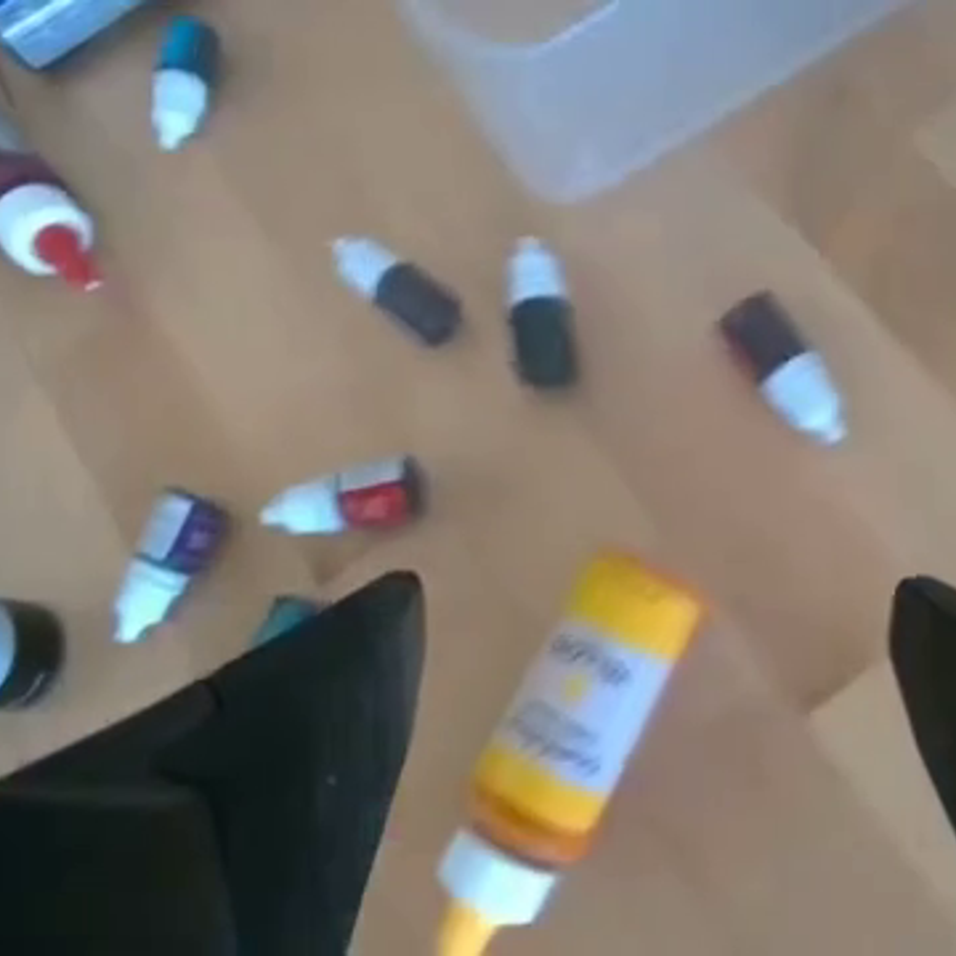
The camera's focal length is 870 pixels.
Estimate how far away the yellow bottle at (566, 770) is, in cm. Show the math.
True size ~ 3.2 cm
Endpoints: (496, 735), (610, 792)
Apparent size = sqrt((610 - 496)**2 + (792 - 735)**2) = 127 px
Depth = focal length * true size / apparent size = 870 * 3.2 / 127 = 21.9 cm
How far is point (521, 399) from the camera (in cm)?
27.5
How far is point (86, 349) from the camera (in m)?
0.303
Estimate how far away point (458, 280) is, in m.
0.289
